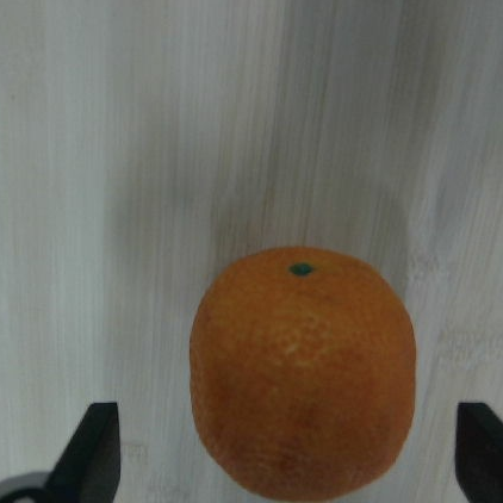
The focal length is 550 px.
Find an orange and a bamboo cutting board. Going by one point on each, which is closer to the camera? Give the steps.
Orange: pixel (302, 339), depth ≈ 15.0 cm
Bamboo cutting board: pixel (172, 104), depth ≈ 18.5 cm
Depths: 15.0 < 18.5
Closer: orange
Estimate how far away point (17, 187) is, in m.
0.192
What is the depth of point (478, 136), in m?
0.195
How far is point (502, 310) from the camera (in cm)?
21.9
